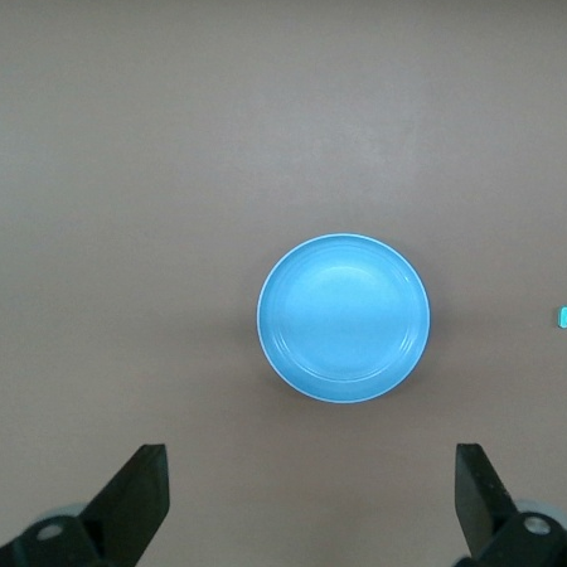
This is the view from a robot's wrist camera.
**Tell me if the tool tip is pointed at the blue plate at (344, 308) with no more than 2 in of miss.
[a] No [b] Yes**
b

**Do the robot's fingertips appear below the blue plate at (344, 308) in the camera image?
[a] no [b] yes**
b

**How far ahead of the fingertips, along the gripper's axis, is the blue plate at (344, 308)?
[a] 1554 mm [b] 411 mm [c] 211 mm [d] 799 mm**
b

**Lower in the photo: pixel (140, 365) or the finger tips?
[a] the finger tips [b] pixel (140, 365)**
a

